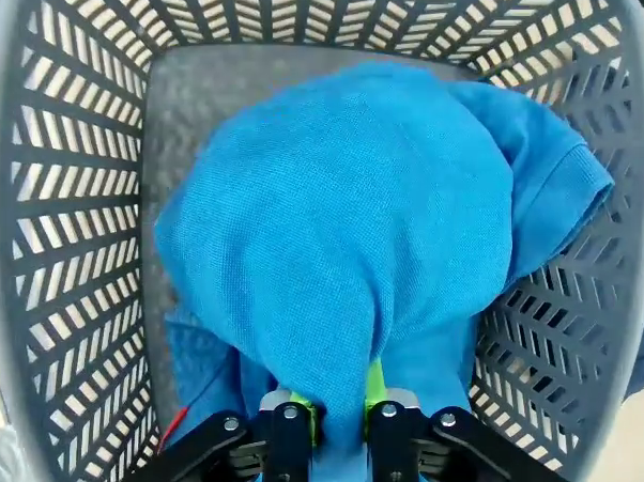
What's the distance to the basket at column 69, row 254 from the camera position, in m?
Around 0.13 m
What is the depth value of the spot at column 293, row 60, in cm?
Around 20 cm
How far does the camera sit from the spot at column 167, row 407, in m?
Around 0.21 m
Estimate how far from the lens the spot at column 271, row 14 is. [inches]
Around 6 in
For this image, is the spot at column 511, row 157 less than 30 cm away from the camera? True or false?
True
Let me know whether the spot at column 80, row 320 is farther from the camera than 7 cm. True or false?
True
